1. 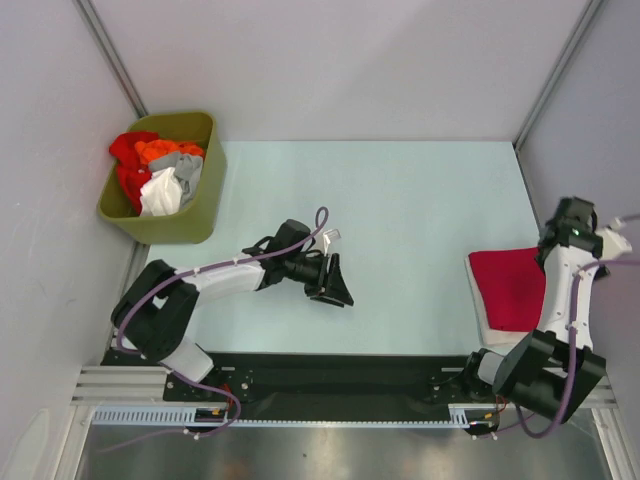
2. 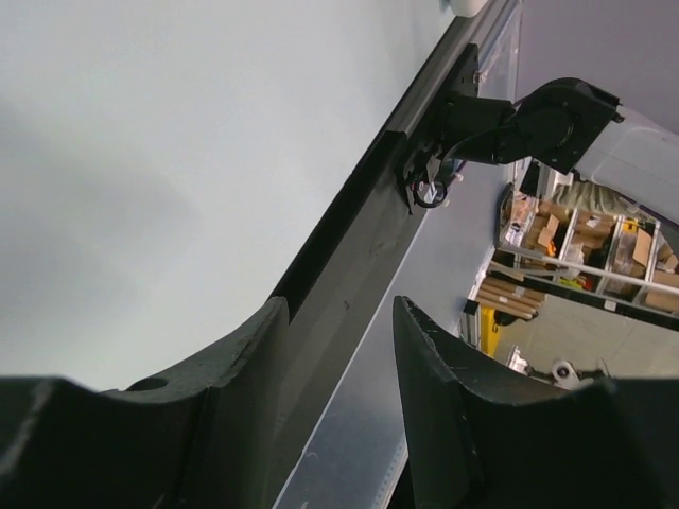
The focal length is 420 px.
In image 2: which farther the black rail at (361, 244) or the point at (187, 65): The black rail at (361, 244)
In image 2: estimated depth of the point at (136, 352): 0.187 m
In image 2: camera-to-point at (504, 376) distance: 0.077 m
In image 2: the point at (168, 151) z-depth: 0.178 m
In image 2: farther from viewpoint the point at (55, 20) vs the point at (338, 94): The point at (338, 94)
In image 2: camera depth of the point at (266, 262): 0.255 m
